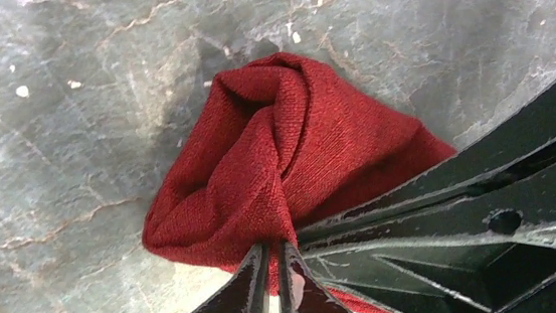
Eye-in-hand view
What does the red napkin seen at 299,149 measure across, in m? ~0.062 m
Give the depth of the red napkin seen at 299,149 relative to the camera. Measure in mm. ~141 mm
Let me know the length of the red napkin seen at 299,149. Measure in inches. ~3.6 in
